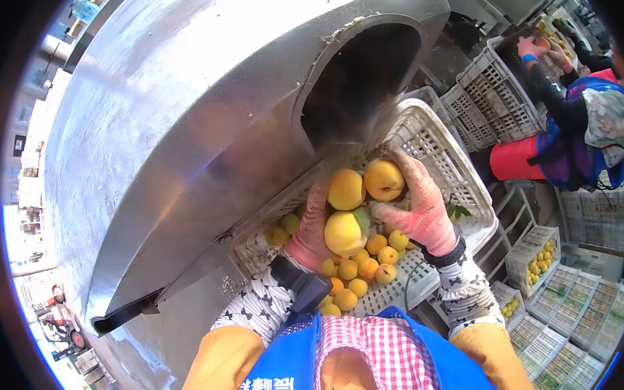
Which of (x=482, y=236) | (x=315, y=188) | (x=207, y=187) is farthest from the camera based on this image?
(x=482, y=236)

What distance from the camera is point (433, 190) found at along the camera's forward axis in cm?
24.6

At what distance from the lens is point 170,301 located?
144.9 centimetres

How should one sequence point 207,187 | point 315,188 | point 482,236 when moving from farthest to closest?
point 482,236 > point 315,188 > point 207,187

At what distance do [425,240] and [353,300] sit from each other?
34.7 centimetres

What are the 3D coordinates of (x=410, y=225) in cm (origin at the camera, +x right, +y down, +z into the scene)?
(12.9, 4.0, 26.0)

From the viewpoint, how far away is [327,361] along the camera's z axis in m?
0.17

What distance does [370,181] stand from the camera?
0.892 feet

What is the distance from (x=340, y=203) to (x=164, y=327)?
2576 mm

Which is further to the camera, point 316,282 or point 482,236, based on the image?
point 482,236

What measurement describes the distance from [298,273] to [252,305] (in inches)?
3.58

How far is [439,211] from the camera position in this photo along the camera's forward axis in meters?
0.24

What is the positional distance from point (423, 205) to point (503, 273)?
5.780ft

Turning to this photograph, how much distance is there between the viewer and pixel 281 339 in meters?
0.23

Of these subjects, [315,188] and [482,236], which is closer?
[315,188]

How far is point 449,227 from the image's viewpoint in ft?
0.84

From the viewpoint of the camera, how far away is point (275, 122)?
16.2 centimetres

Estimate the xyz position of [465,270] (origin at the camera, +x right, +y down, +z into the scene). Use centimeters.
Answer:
(23.2, 11.6, 24.9)

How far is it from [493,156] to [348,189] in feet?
2.62

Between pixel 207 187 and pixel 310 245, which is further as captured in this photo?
pixel 310 245

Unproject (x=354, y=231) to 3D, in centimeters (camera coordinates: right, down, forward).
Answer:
(5.4, 4.7, 26.7)

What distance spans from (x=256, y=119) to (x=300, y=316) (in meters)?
0.29

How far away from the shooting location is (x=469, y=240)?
1.283 ft
